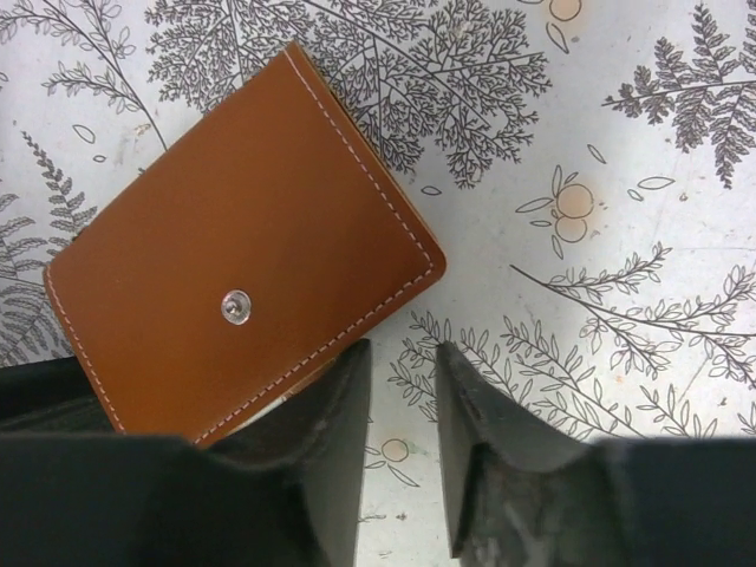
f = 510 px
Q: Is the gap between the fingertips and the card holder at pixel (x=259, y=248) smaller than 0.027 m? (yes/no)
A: no
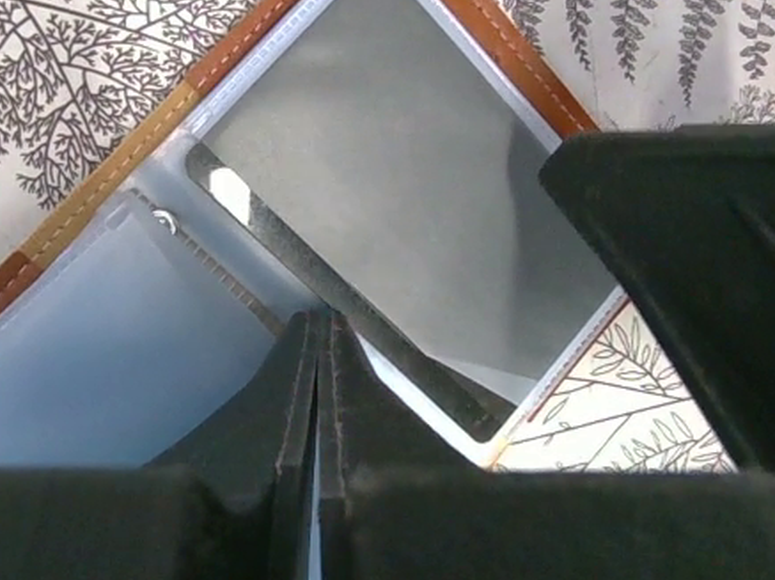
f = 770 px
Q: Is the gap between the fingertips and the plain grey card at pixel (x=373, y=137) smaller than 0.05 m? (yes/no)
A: yes
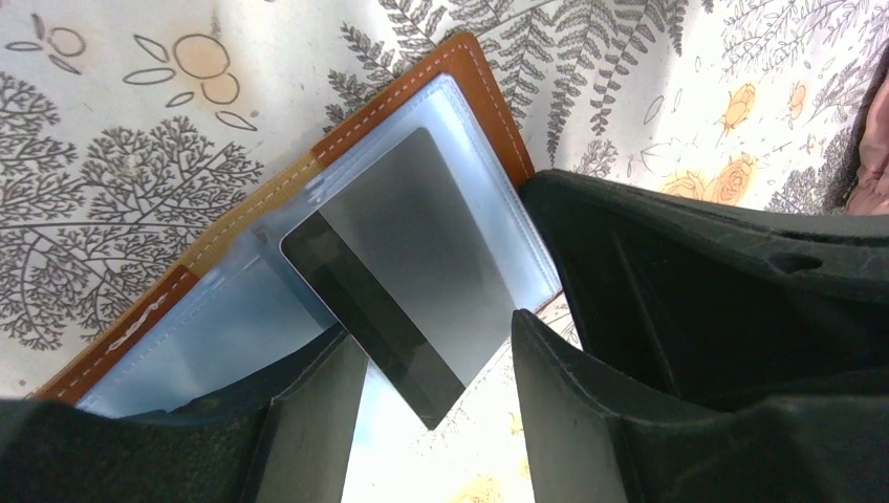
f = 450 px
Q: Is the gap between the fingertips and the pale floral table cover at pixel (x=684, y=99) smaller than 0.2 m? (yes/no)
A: yes
